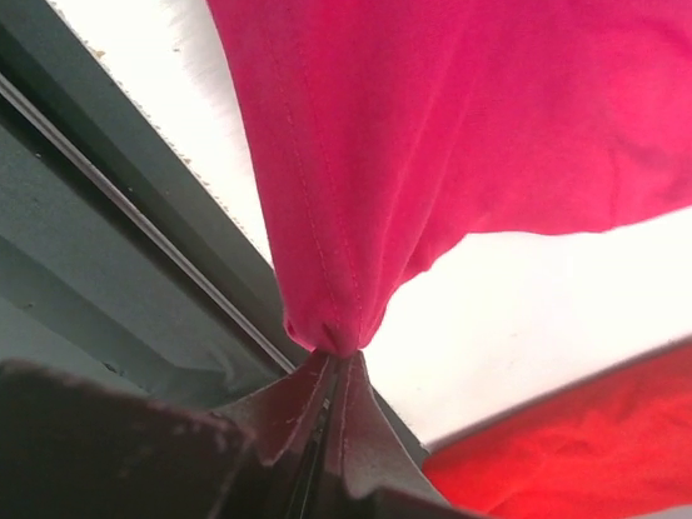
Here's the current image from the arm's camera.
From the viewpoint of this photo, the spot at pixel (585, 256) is 21.8cm away.
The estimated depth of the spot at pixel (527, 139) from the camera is 16.7cm.
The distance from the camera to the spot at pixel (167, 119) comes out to 14.8cm.
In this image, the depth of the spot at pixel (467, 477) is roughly 30.3cm.
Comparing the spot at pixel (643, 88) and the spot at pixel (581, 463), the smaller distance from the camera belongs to the spot at pixel (643, 88).
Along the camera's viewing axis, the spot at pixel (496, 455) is 29.6cm out.
